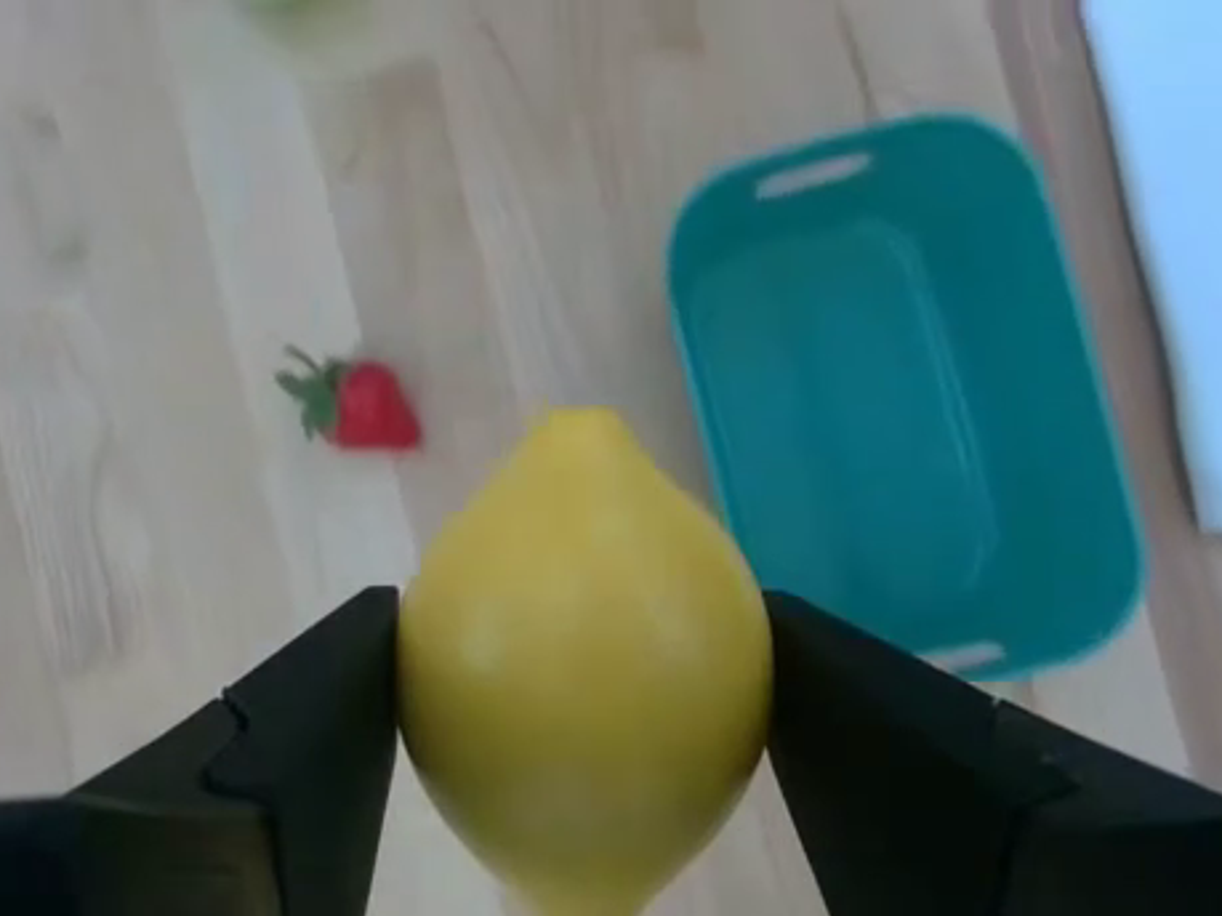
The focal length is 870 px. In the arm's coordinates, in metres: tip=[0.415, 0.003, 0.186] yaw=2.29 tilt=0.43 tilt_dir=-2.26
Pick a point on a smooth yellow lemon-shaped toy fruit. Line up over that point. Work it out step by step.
Smooth yellow lemon-shaped toy fruit: pixel (584, 698)
Going straight down, the gripper lands at: (592, 638)
Error right in the image ~ -0.001 m
Error up in the image ~ -0.003 m
Image right, in the arm's axes = (cos(yaw), sin(yaw)) = (cos(2.29), sin(2.29)) = (-0.659, 0.752)
Image up, in the arm's axes = (-sin(yaw), cos(yaw)) = (-0.752, -0.659)
Move = error right * image right + error up * image up = -0.001 * (-0.659, 0.752) + (-0.003) * (-0.752, -0.659) = (0.003, 0.001) m
New position = tip + move = (0.415, 0.003) + (0.003, 0.001) = (0.418, 0.004) m
Distance to move = sqrt(0.003**2 + 0.001**2) = 0.003 m
Lined up already (within 0.02 m)? 0.003 < 0.02, so yes
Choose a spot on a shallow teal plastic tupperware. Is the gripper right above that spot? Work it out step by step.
Shallow teal plastic tupperware: pixel (906, 387)
Going straight down, the gripper lands at: (592, 638)
Error right in the image ~ 0.108 m
Error up in the image ~ 0.065 m
Image right, in the arm's axes = (cos(yaw), sin(yaw)) = (cos(2.29), sin(2.29)) = (-0.659, 0.752)
Image up, in the arm's axes = (-sin(yaw), cos(yaw)) = (-0.752, -0.659)
Move = error right * image right + error up * image up = 0.108 * (-0.659, 0.752) + 0.065 * (-0.752, -0.659) = (-0.120, 0.038) m
New position = tip + move = (0.415, 0.003) + (-0.120, 0.038) = (0.295, 0.041) m
Distance to move = sqrt((-0.120)**2 + 0.038**2) = 0.126 m
Lined up (within 0.02 m)? 0.126 >= 0.02, so no
